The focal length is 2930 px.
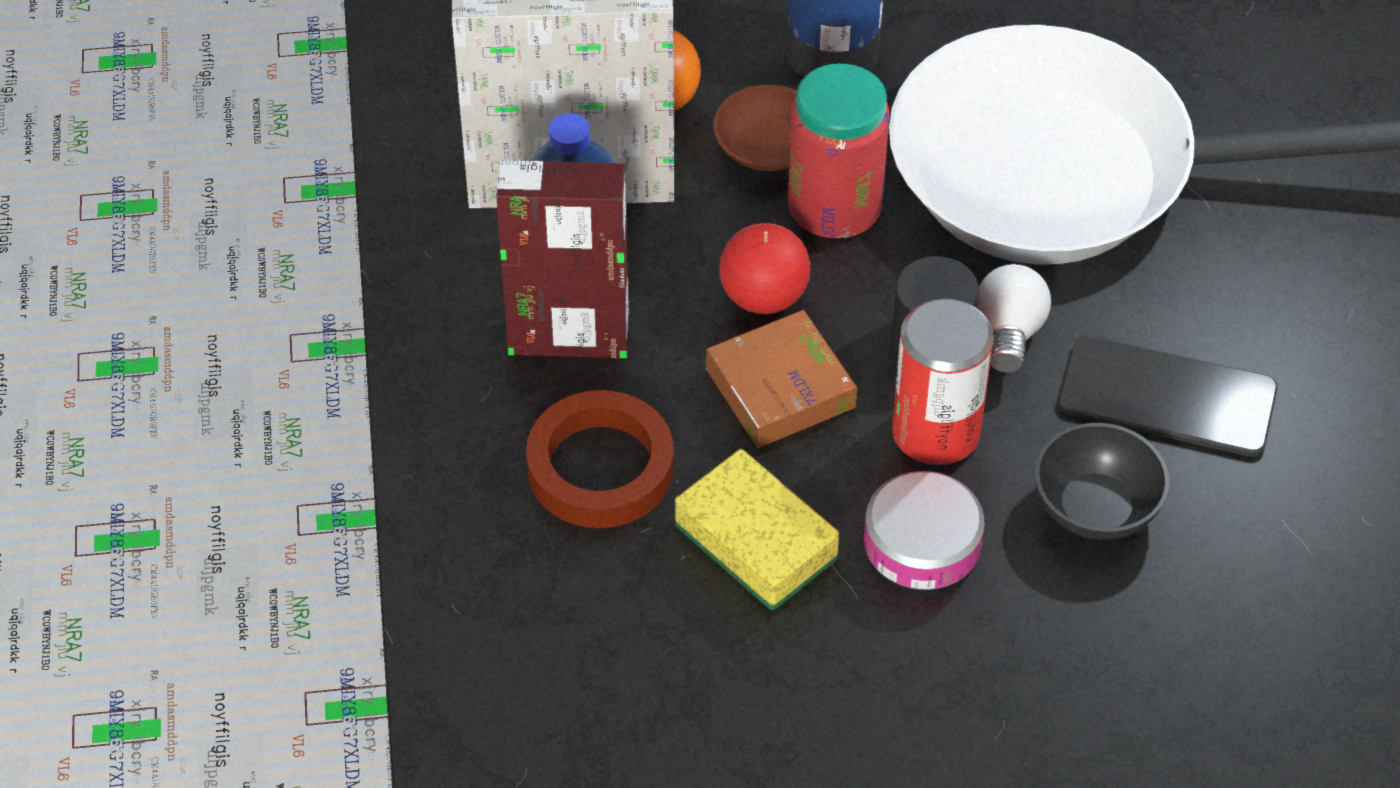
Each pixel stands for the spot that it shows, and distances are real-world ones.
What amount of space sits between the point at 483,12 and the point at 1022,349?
18.60 inches

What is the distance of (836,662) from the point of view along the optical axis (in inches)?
81.30

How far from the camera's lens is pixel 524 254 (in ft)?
7.003

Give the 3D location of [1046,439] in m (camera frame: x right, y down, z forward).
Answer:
(0.258, 0.034, 2.184)

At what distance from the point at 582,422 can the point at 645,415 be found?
0.163 ft

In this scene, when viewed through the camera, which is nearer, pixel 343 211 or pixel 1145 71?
pixel 1145 71

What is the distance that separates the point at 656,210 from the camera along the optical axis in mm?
2319

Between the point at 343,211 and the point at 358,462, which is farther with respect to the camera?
the point at 343,211

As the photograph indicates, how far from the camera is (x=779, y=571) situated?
2.070 meters

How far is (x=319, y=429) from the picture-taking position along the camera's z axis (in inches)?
126.64

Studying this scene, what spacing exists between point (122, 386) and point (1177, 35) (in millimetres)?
1351

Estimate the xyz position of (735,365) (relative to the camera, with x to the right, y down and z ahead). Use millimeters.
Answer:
(27, -21, 2192)

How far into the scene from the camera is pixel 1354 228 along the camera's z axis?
231.0 centimetres

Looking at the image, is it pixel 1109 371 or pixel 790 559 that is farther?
pixel 1109 371

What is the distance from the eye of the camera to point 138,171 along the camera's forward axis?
3.444 meters

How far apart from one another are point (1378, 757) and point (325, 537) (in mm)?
1412

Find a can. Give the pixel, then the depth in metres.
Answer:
(941, 381), 2.084 metres

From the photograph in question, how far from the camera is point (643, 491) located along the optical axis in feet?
6.970

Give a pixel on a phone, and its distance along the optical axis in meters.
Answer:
(1169, 395), 2.199 meters
